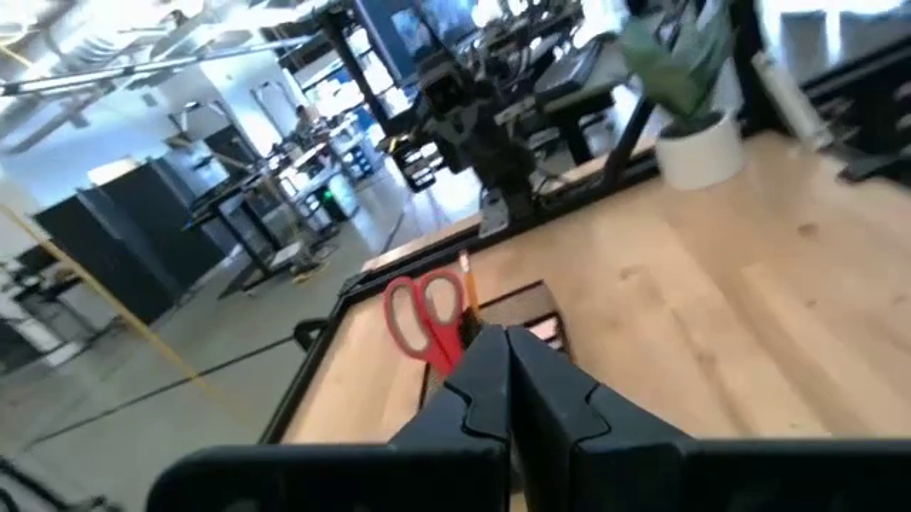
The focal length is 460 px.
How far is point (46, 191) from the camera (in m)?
4.411
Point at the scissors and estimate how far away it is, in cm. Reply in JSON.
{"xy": [432, 346], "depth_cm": 37.4}
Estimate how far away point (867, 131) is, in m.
0.615
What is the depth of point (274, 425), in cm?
58.8
